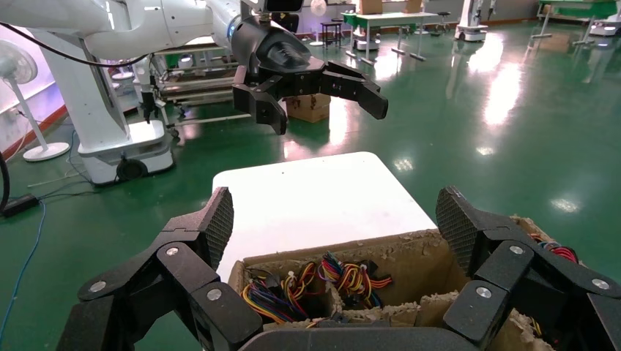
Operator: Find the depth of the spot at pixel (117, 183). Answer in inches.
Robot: 79.3 in.
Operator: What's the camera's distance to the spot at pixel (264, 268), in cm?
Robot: 37.8 cm.
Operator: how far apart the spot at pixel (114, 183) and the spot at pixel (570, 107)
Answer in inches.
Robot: 143.9 in.
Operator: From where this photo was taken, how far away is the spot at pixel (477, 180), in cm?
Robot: 190.4 cm.
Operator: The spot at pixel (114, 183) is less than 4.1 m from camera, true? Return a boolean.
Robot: True
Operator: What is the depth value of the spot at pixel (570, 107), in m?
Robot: 2.771 m.
